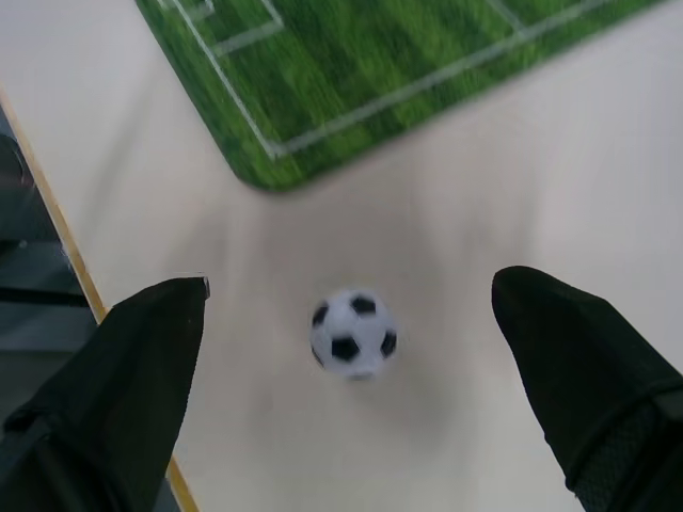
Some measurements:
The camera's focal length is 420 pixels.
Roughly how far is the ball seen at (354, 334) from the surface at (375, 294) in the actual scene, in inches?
Measured point to point, the ball seen at (354, 334) and the surface at (375, 294) are 0.6in apart.
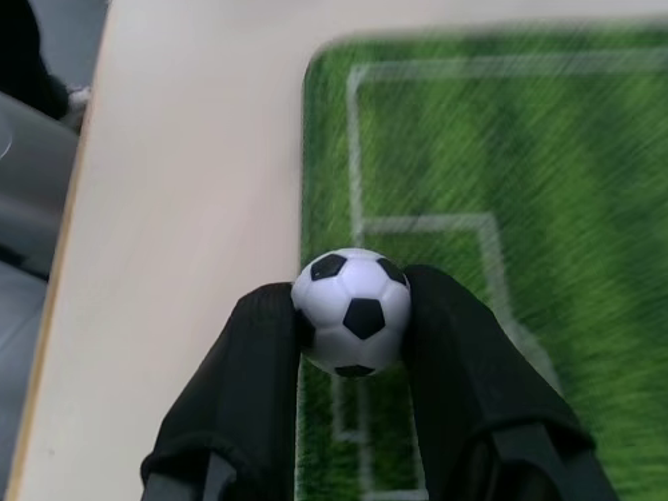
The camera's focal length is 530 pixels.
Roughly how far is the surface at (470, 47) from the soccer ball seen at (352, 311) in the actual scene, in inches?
Measured point to point, the surface at (470, 47) and the soccer ball seen at (352, 311) are 3.8in apart.
